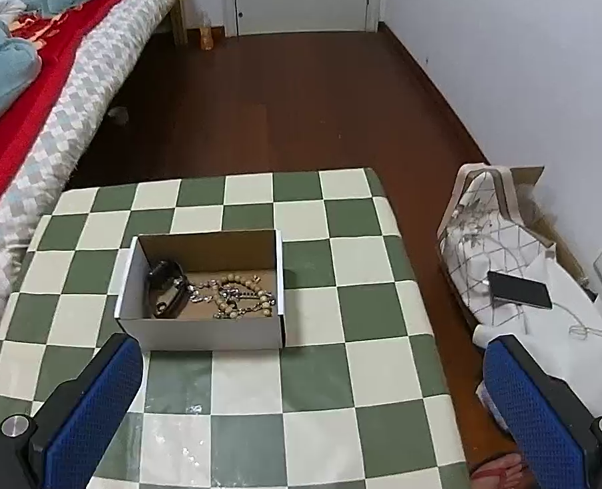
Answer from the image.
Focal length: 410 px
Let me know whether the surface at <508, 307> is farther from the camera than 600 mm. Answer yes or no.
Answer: yes
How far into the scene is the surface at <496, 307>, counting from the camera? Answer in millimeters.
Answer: The surface at <496, 307> sits about 758 mm away.
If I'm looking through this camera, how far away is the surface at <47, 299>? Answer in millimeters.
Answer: Roughly 478 mm from the viewpoint.
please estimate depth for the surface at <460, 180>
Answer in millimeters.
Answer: Depth: 855 mm.
